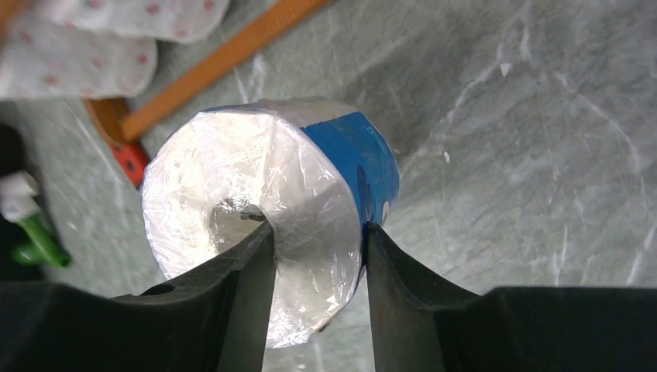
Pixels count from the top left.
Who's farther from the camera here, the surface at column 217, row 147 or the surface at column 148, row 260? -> the surface at column 148, row 260
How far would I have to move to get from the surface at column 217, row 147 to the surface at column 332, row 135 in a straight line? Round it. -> 5 centimetres
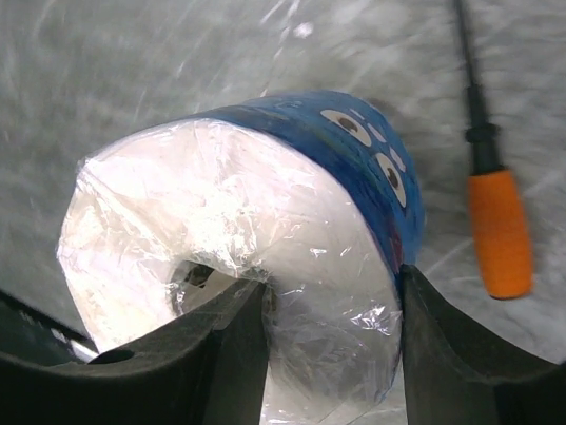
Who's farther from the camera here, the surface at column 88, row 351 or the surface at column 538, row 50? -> the surface at column 88, row 351
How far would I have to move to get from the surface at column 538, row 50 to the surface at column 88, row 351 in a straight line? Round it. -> 35 centimetres
